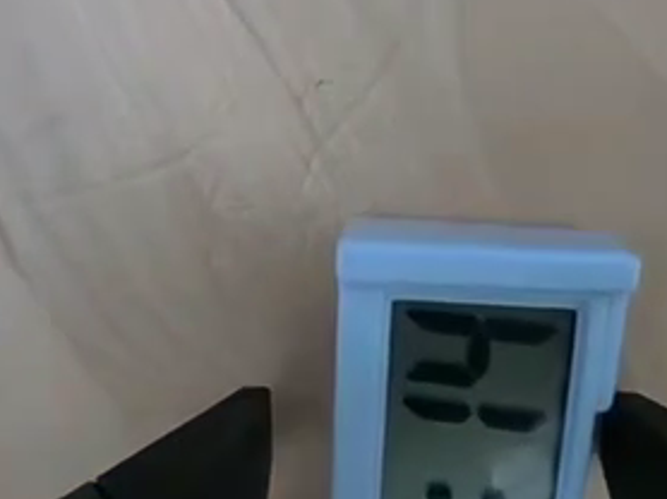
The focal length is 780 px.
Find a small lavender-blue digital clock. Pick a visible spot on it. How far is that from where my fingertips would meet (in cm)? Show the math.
Where the fingertips would meet: pixel (437, 421), depth: about 11.0 cm
Small lavender-blue digital clock: pixel (478, 457), depth: about 10.3 cm
Forward = object depth - fingertip depth = 10.3 - 11.0 = -0.7 cm
Right of the fingertips: about 0.5 cm
Down from the fingertips: about 0.3 cm
Distance = sqrt(forward^2 + right^2 + down^2) = sqrt((-0.7)^2 + 0.5^2 + 0.3^2) = 0.9 cm
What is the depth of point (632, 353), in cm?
11.5
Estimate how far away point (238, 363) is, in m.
0.117
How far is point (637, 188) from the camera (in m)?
0.109
